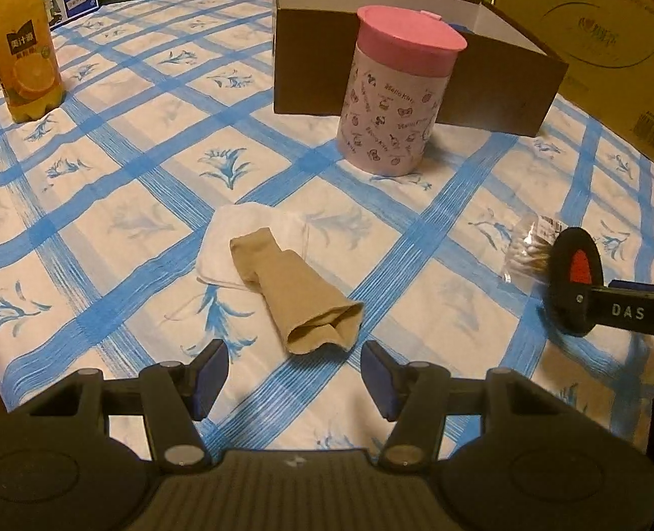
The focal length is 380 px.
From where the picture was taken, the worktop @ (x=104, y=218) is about 25.8 centimetres away.
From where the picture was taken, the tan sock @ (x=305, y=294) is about 21.5 centimetres away.
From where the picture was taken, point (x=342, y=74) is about 32.6 centimetres away.
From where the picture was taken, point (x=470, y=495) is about 4.9 centimetres away.
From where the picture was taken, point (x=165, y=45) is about 45.2 centimetres away.
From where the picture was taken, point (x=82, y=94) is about 36.3 centimetres away.
